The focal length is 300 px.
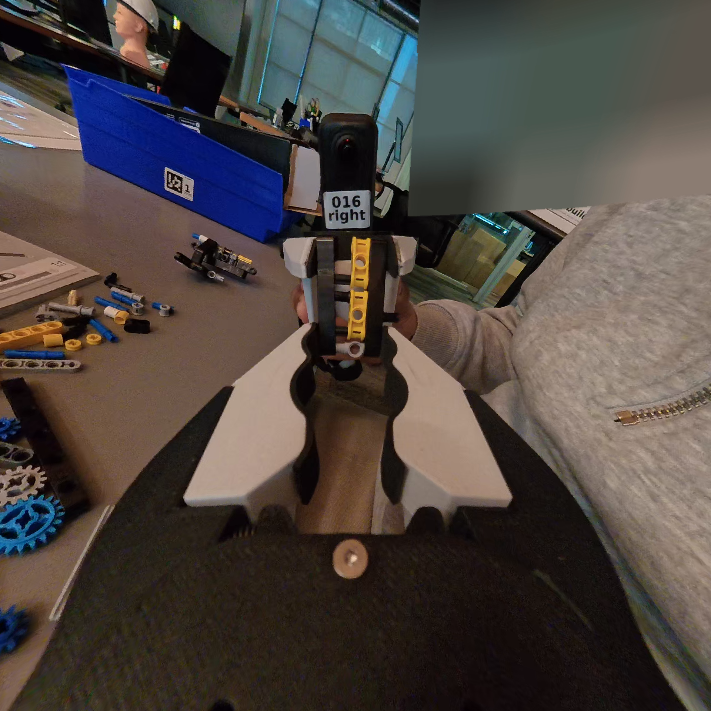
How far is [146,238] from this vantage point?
0.333 metres

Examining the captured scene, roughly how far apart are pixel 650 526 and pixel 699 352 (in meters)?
0.079

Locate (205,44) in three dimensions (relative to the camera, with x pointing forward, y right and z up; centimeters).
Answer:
(178.6, -89.9, 185.9)

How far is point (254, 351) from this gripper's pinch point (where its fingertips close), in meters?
0.142

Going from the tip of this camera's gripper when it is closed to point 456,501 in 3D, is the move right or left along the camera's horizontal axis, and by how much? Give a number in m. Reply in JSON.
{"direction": "right", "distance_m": 0.021}

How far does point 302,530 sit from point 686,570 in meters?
0.158

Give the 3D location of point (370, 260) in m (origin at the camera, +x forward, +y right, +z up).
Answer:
(0.134, 0.007, 0.043)

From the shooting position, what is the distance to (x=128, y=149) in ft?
1.326

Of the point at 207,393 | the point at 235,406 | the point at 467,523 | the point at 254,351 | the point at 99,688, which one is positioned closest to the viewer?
the point at 99,688

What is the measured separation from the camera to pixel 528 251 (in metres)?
3.774

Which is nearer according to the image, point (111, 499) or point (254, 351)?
point (111, 499)

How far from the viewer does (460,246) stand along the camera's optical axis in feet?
12.943

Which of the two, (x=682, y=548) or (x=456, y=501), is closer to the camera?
(x=456, y=501)

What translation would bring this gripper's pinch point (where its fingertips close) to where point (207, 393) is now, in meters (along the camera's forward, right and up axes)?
(0.055, -0.103, -0.041)

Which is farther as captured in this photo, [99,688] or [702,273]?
[702,273]

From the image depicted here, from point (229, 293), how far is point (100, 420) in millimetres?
182

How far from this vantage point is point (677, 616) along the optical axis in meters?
0.093

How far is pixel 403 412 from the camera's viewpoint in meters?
0.084

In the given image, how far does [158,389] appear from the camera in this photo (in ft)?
0.636

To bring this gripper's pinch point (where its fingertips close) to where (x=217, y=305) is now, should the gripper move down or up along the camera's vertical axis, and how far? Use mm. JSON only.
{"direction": "up", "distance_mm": 34}

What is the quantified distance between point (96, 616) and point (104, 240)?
1.182ft

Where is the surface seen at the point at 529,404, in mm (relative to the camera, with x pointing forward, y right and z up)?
(185, 108, -30)

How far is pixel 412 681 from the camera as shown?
0.038 m

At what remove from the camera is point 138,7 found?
6.360 ft

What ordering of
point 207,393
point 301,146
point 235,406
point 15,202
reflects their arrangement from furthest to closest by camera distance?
point 301,146 > point 15,202 > point 207,393 > point 235,406

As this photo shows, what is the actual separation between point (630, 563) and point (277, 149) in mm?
536

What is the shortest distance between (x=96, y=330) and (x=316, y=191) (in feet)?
1.250
